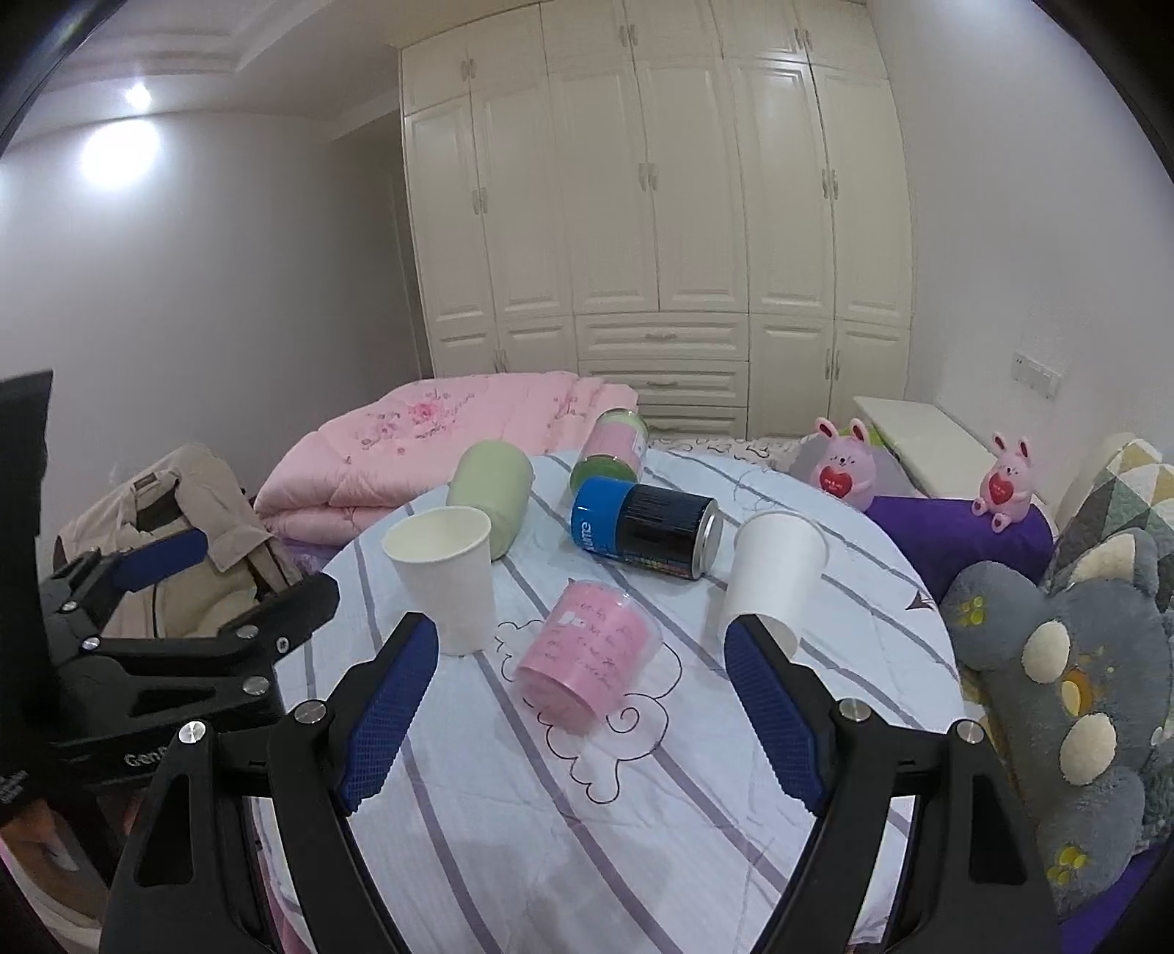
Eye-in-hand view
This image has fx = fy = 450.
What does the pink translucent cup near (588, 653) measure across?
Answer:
About 0.059m.
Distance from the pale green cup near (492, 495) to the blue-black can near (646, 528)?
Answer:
About 0.134m.
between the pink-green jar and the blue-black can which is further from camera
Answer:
The pink-green jar.
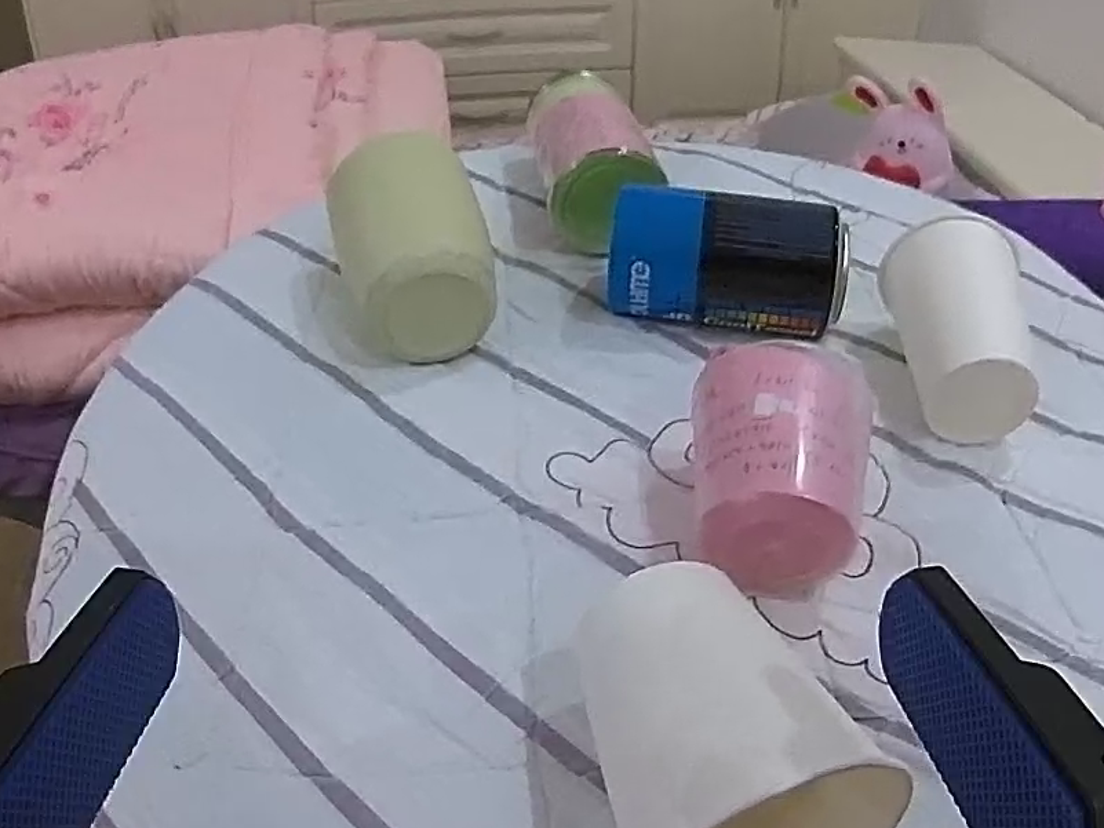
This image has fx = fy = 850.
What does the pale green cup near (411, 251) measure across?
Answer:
About 0.072m.
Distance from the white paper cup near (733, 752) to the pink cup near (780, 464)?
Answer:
About 0.111m.
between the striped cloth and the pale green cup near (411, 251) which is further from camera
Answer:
The pale green cup.
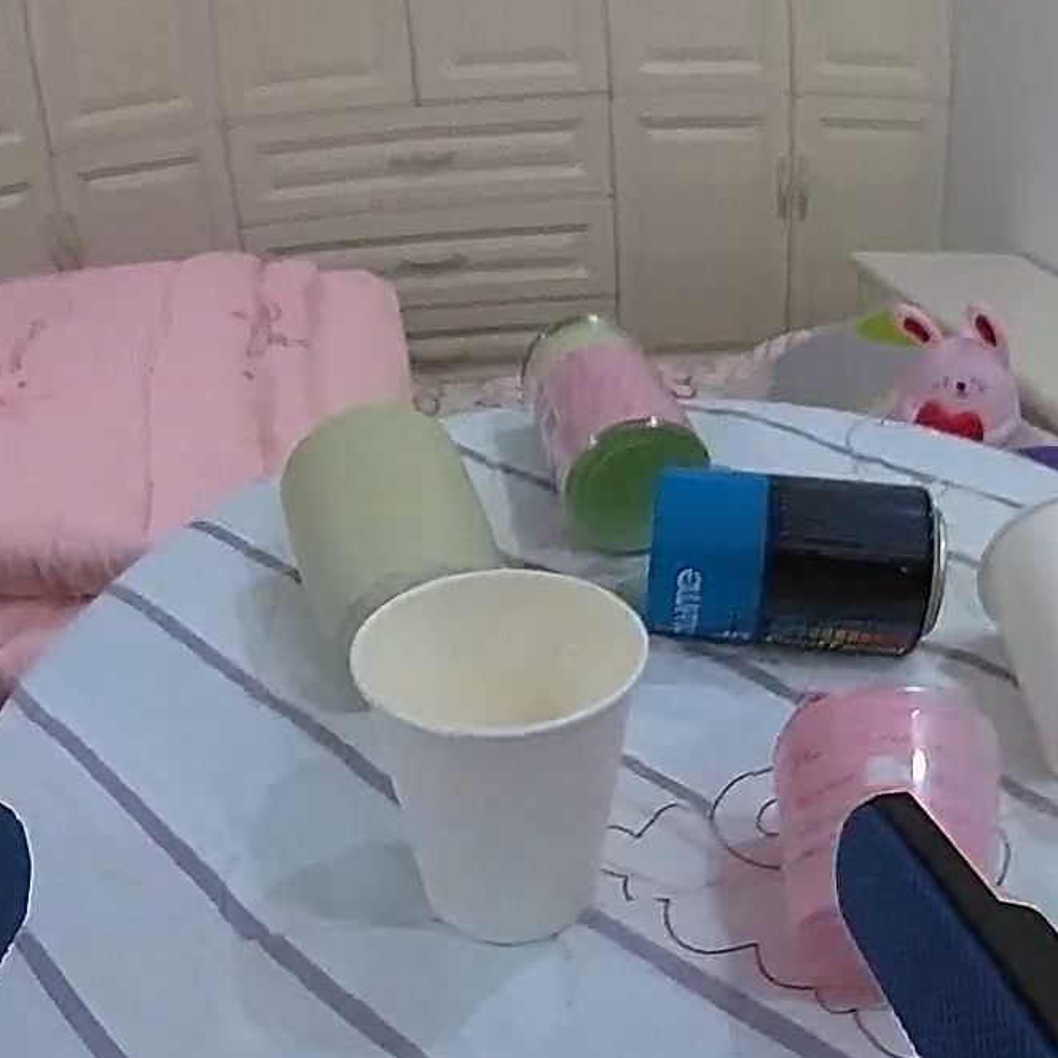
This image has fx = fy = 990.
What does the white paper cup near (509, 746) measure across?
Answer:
About 0.060m.
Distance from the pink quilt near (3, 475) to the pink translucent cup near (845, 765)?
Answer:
About 0.850m.
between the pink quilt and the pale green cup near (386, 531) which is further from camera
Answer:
The pink quilt.
